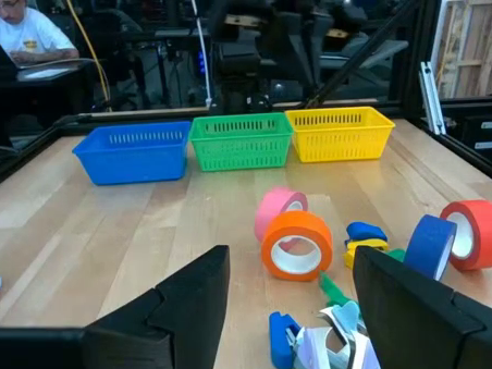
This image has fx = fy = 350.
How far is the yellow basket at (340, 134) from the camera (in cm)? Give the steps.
Actual size ≈ 14.4 cm
Opposite edges: (294, 136), (391, 131)
Apparent size = √((391 − 294)² + (136 − 131)²) = 97 px
Distance from the camera = focal length × actual size ÷ apparent size = 350 × 14.4 ÷ 97 = 52.0 cm
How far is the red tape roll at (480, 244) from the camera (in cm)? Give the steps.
Actual size ≈ 5.9 cm
Opposite edges: (470, 201), (483, 268)
Apparent size = √((483 − 470)² + (268 − 201)²) = 68 px
Distance from the camera = focal length × actual size ÷ apparent size = 350 × 5.9 ÷ 68 = 30.4 cm
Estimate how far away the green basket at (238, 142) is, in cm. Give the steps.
Actual size ≈ 13.7 cm
Opposite edges: (193, 144), (290, 139)
Apparent size = √((290 − 193)² + (144 − 139)²) = 97 px
Distance from the camera = focal length × actual size ÷ apparent size = 350 × 13.7 ÷ 97 = 49.4 cm
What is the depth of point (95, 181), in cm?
49.9
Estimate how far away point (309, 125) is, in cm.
61.0
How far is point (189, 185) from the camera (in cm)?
49.7
